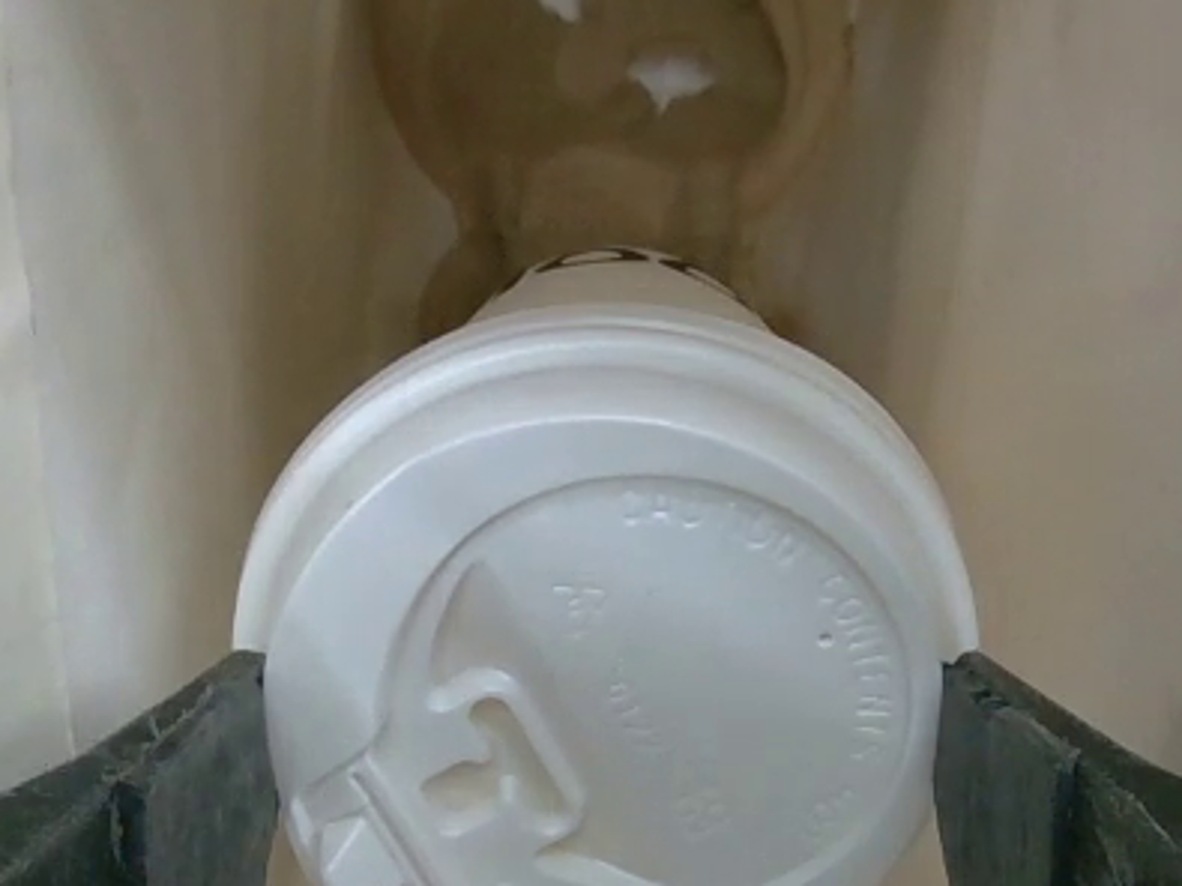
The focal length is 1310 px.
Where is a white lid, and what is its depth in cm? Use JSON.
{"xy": [602, 594], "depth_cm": 14.1}
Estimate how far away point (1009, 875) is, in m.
0.118
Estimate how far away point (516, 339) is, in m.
0.136
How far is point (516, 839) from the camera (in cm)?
15.3
